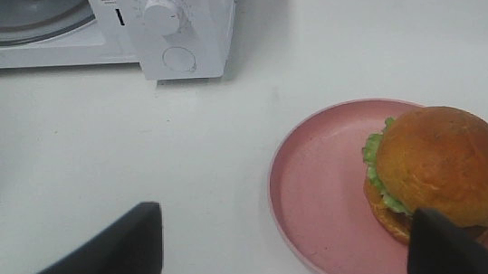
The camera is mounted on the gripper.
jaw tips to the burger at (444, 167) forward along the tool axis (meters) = 0.187
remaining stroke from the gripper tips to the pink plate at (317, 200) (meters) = 0.256
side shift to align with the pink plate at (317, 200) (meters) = 0.030 right
